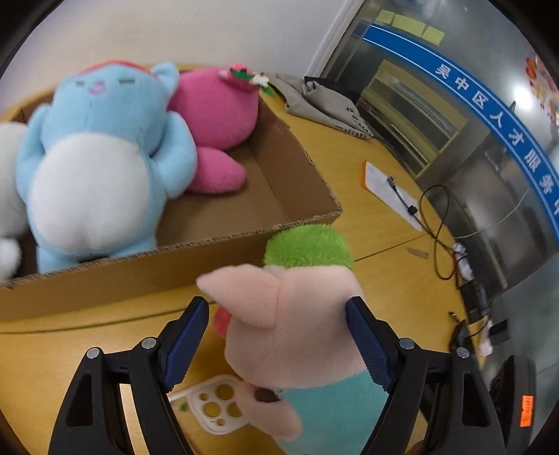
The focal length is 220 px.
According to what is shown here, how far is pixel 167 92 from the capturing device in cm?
14.0

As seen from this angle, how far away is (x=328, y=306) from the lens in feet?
0.364

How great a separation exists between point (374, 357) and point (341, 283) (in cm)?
5.1

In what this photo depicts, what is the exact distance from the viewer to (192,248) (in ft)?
0.375

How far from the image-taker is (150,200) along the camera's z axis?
0.133m

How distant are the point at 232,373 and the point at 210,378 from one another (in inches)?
0.75

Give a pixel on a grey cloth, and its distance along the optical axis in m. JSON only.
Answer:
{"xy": [321, 105], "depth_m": 0.498}

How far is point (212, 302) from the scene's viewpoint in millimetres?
179

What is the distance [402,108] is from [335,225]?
0.636m

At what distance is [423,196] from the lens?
554 millimetres

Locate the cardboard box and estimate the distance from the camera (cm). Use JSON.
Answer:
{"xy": [216, 252], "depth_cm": 13.4}

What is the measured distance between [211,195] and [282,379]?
0.199 meters

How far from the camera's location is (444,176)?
20.16 inches

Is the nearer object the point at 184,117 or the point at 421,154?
the point at 184,117

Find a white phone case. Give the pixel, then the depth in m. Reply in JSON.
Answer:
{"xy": [213, 409], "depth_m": 0.127}

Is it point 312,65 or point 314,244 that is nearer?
point 314,244

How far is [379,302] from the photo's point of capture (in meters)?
0.253

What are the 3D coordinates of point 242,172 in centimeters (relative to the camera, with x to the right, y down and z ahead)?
(-4.0, -7.9, 23.5)

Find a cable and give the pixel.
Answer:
(412, 210)

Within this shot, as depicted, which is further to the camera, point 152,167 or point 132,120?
point 152,167

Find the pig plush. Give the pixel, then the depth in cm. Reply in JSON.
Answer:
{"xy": [293, 336], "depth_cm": 10.8}

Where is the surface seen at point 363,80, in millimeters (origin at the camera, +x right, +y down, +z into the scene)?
(354, -664, 655)

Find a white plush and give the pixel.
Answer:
[7,203]
